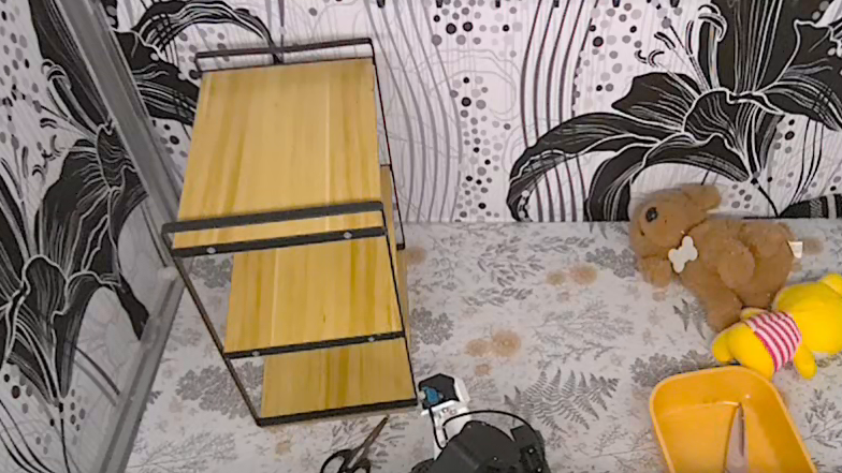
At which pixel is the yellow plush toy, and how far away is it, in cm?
(801, 325), 103.0 cm
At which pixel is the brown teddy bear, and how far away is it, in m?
(731, 268), 1.034 m
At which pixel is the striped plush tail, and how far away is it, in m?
(824, 205), 1.238 m
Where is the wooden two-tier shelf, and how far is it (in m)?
(295, 264), 0.957 m
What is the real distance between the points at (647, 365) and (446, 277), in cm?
32.7
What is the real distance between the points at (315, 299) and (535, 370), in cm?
31.5
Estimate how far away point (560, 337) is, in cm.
110.2
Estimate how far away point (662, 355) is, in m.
1.081
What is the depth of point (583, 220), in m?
1.263
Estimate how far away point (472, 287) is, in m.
1.165
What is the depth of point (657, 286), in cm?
115.2
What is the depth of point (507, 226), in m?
1.249
